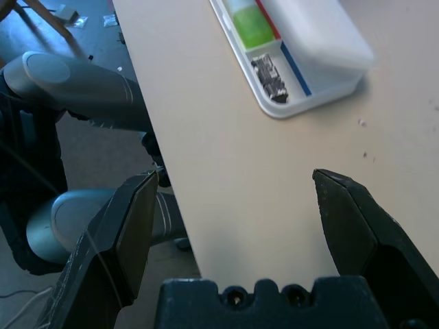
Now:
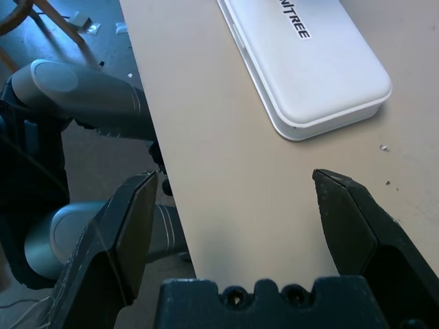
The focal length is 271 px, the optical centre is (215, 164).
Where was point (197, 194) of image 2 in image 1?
[192, 170]
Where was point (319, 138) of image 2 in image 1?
[304, 116]
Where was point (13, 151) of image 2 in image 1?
[10, 140]
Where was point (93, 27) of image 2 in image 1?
[80, 20]
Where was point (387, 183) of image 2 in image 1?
[365, 154]
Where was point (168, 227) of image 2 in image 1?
[164, 213]
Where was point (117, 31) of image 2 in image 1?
[105, 24]
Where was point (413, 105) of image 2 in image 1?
[389, 83]
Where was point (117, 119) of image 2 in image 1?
[110, 110]
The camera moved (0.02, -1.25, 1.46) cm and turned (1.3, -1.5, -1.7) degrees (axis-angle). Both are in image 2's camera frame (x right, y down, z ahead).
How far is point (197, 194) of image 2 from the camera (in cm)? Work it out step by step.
Same point in image 1: (192, 170)
Lens distortion: small
With the camera's turn undone = (192, 170) rotated by (-1.3, 1.5, 1.7) degrees = (199, 176)
Parallax in y = 176 - 194 = -18 px
Pixels from centre = 176 - 164 = 12 px
Depth = (focal length * move down - pixels from centre * move ahead) / parallax = (271 * (-1.25) - 12 * 1.46) / (-18) = (-338.75 - 17.52) / (-18) = -356.27 / (-18) = 19.8 cm
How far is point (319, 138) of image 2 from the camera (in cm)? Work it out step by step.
Same point in image 1: (304, 116)
Lens distortion: small
With the camera's turn undone = (304, 116) rotated by (-1.3, 1.5, 1.7) degrees = (313, 125)
Parallax in y = 125 - 138 = -13 px
Pixels from centre = 125 - 164 = -39 px
Depth = (focal length * move down - pixels from centre * move ahead) / parallax = (271 * (-1.25) - (-39) * 1.46) / (-13) = (-338.75 - (-56.94)) / (-13) = -281.81 / (-13) = 21.7 cm
